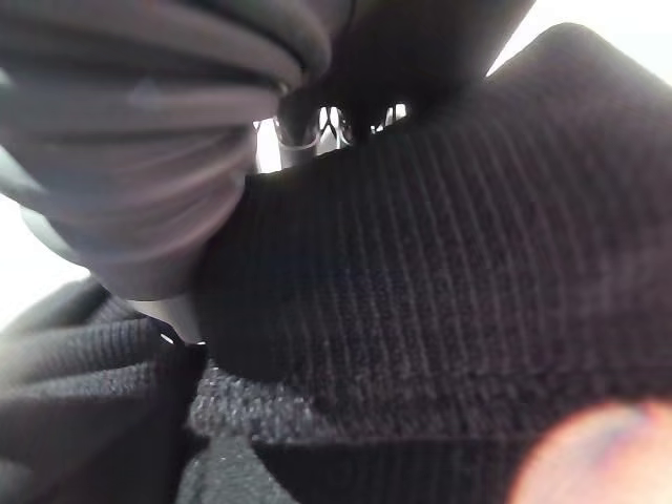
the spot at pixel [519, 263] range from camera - 5 centimetres.
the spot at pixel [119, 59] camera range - 4 centimetres.
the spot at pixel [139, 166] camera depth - 5 centimetres.
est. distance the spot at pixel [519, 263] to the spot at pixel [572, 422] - 3 centimetres.
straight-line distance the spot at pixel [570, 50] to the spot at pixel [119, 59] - 8 centimetres.
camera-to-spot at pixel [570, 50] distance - 6 centimetres.
